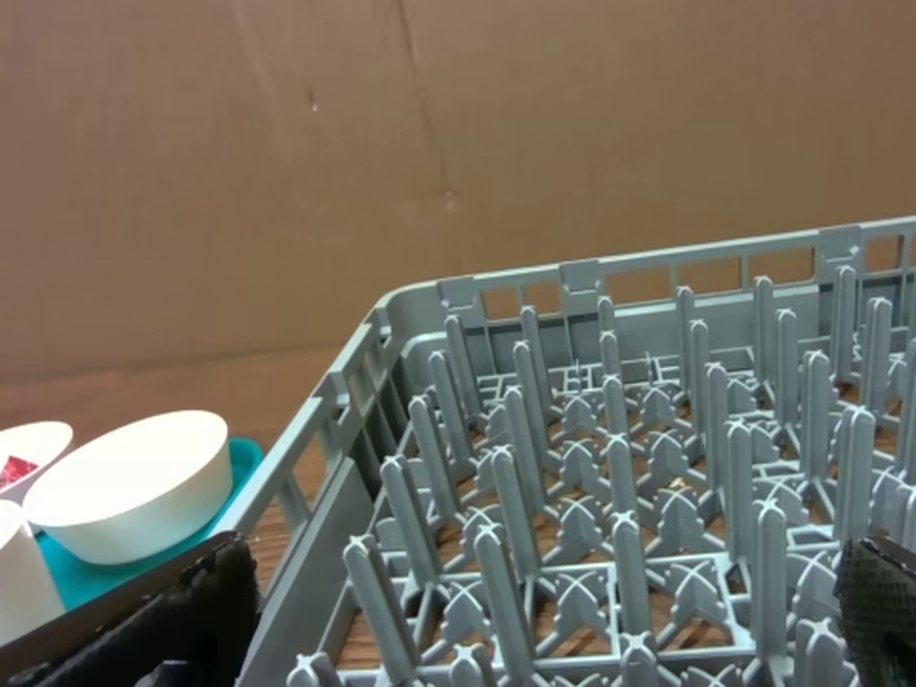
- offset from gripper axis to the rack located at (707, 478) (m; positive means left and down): -0.089, 0.146
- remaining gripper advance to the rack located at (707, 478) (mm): 217
